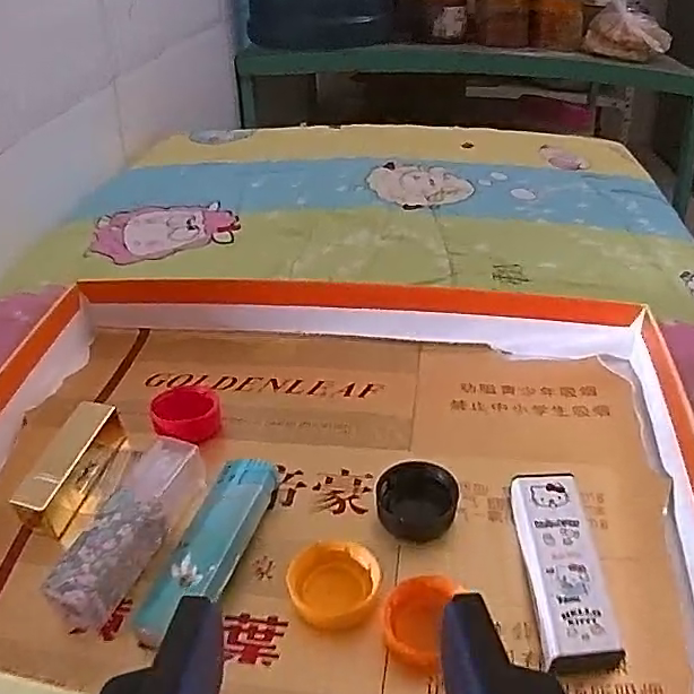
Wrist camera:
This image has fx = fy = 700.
Q: The red cap at (187, 415) stays put; if you carried the gold box at (68, 469) there, would you move it right or left across the image?
A: Right.
Q: The black cap at (418, 500) is the destination. Which way should the red cap at (187, 415) be pushed: left or right?
A: Right.
Q: left or right: which way does the white Hello Kitty lighter at (565, 579) go to reach the red cap at (187, 415)?
A: Left.
